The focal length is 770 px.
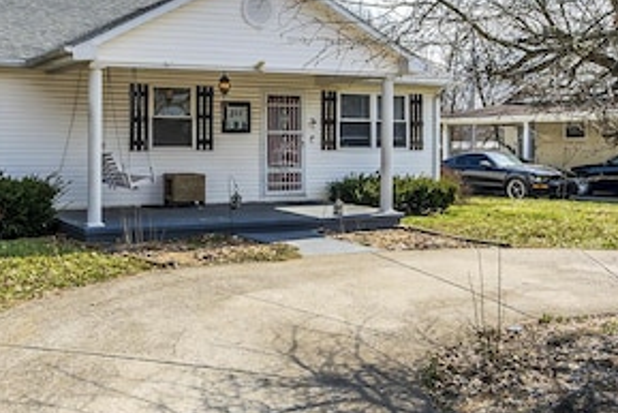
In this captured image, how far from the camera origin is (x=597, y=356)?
5838 millimetres

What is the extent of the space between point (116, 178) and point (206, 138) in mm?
2647

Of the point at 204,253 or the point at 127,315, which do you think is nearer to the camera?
the point at 127,315

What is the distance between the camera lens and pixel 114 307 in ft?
23.7

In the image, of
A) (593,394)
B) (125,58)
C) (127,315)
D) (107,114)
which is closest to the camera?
(593,394)

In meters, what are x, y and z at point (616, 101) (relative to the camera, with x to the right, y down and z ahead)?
(2.04, -0.71, 5.45)

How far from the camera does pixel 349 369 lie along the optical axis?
5621 millimetres

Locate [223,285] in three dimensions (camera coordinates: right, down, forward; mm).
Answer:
(-958, 863, 8342)

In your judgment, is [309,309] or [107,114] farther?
[107,114]

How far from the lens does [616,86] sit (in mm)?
5312

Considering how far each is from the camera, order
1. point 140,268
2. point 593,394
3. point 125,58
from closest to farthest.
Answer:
point 593,394
point 140,268
point 125,58

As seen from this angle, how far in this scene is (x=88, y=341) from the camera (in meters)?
6.08

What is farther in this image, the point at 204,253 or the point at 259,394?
the point at 204,253

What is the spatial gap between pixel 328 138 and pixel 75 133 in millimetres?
5424

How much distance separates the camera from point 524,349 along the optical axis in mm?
6077

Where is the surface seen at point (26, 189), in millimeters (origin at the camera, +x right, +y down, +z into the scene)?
(-4299, -263, 11184)

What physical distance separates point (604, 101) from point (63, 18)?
12.0m

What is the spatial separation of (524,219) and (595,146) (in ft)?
47.6

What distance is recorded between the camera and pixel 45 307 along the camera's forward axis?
7.17 m

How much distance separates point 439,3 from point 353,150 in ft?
37.3

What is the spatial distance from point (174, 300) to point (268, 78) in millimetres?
8561

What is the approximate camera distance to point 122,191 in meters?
14.2

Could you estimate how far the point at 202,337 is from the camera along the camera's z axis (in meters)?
6.30
